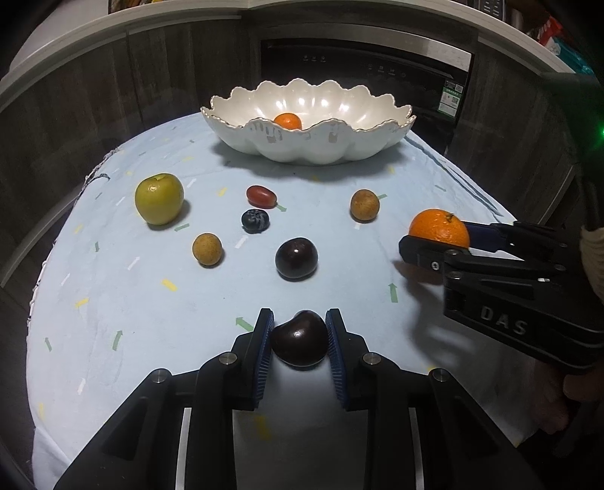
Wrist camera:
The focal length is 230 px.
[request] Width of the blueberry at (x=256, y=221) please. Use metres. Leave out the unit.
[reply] 0.022
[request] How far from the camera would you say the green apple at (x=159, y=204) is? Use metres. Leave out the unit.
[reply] 0.165
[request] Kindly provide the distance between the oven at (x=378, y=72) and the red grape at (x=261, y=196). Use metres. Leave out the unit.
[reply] 0.484
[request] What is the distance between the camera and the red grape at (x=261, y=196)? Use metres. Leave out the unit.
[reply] 0.196
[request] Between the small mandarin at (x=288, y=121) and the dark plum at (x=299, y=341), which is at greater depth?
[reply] small mandarin
